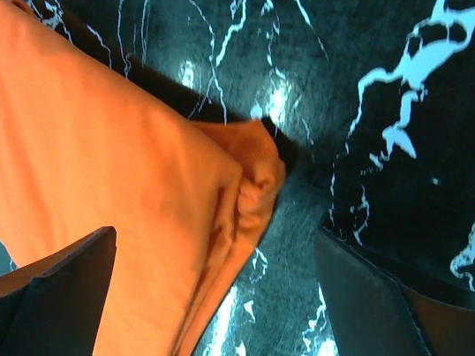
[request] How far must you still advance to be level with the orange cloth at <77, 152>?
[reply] About 5.5 cm
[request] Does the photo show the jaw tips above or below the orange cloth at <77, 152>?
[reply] Below
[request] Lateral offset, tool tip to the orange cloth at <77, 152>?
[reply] Left: 7.4 cm
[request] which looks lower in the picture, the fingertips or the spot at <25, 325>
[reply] The spot at <25, 325>
